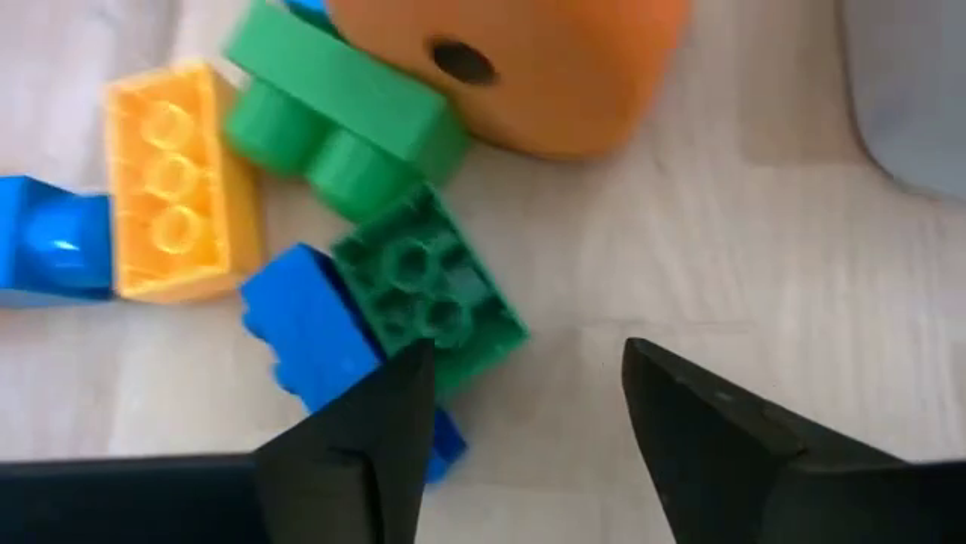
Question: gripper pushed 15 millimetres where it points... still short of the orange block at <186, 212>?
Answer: Yes.

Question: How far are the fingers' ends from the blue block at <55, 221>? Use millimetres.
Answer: Approximately 137 millimetres.

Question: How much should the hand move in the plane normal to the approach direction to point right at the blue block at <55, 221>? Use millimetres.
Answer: 130 millimetres to the left, 22 millimetres up.

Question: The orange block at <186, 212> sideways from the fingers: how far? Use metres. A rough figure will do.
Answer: 0.09 metres to the left.

